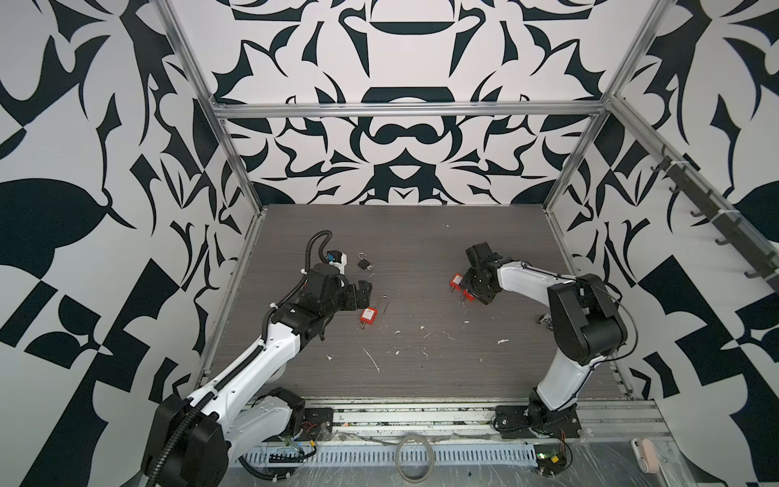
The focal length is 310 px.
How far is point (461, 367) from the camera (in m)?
0.85
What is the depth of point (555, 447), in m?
0.73
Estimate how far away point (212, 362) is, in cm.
87.0
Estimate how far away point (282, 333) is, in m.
0.55
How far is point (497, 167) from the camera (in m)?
1.17
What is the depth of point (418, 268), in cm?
107.1
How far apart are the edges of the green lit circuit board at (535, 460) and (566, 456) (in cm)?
7.1
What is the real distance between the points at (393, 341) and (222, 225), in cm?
70.0
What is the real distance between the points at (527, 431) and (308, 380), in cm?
56.4
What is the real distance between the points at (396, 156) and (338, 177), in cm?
24.3
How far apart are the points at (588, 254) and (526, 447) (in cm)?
64.9
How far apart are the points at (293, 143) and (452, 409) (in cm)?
96.0
